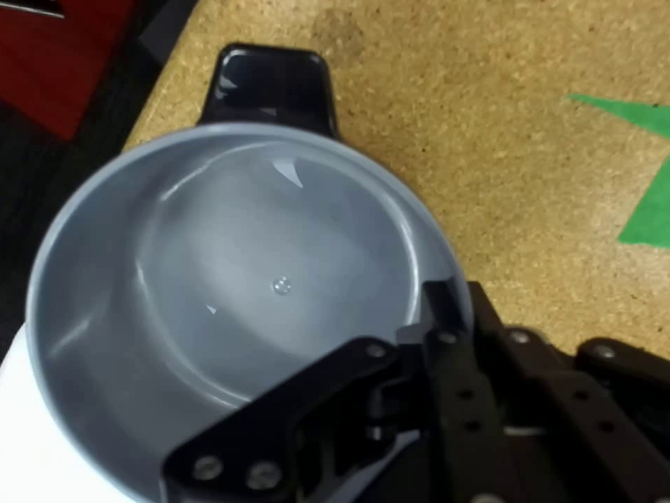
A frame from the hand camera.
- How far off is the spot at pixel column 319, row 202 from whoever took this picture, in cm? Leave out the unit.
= 18.1
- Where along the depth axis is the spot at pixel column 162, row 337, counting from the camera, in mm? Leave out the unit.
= 190
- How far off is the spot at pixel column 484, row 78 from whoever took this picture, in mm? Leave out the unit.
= 184
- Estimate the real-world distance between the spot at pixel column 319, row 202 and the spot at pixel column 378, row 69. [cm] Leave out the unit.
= 5.4
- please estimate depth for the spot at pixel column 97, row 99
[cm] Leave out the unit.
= 86.9
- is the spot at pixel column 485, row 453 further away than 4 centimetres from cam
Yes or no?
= Yes.
